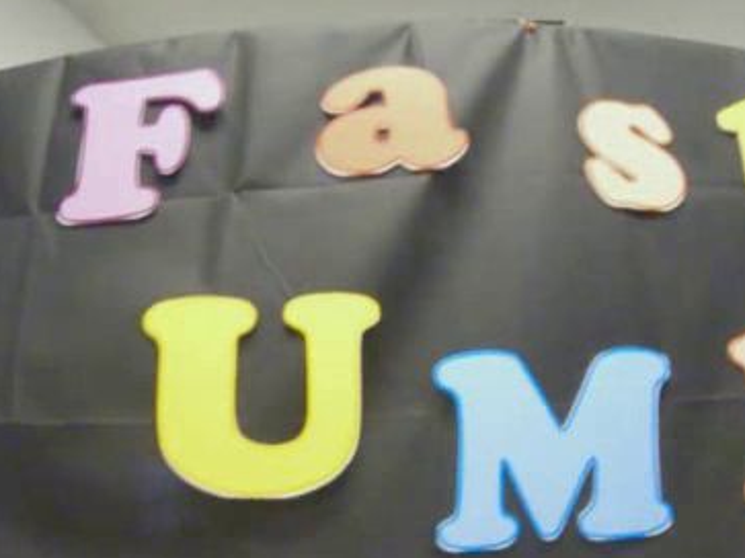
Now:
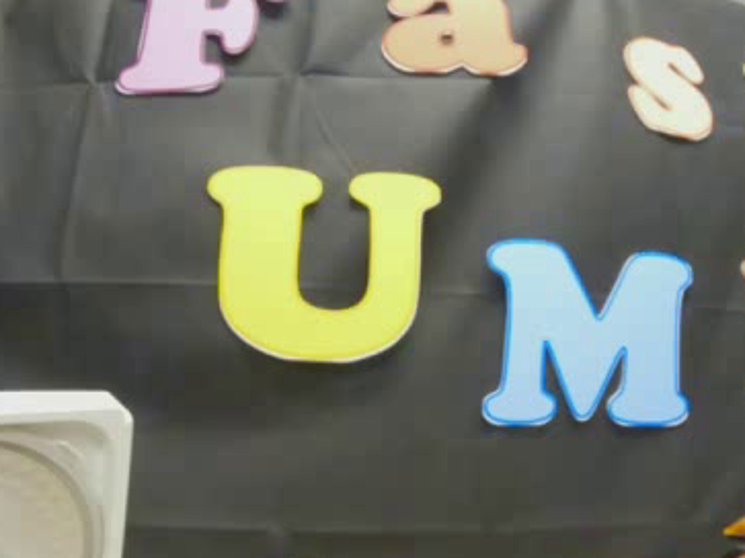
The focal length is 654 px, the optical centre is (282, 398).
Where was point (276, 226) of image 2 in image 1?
[210, 360]
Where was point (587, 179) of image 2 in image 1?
[546, 271]
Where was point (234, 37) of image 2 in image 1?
[167, 156]
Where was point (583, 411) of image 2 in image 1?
[550, 530]
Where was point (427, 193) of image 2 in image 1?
[365, 312]
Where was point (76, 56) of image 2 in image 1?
[21, 185]
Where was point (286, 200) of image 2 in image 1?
[220, 331]
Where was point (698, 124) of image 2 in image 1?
[668, 191]
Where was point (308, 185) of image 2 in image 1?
[242, 314]
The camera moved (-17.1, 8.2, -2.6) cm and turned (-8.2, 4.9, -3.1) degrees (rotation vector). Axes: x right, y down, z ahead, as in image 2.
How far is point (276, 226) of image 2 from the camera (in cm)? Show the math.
Match in image 1: (210, 360)
Lens distortion: too large to triangulate
Depth by eye ≈ 96.4 cm
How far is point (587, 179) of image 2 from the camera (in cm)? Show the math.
Match in image 1: (546, 271)
Lens distortion: too large to triangulate
Depth by eye ≈ 93.5 cm
